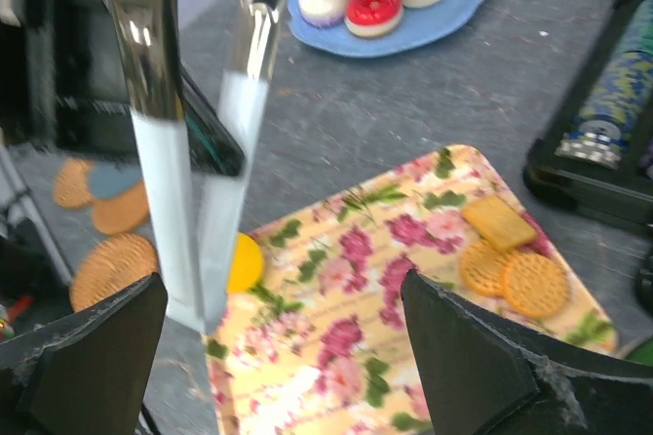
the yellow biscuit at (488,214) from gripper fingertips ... 10 inches
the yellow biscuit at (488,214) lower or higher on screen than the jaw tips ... higher
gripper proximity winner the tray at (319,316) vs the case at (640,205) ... the tray
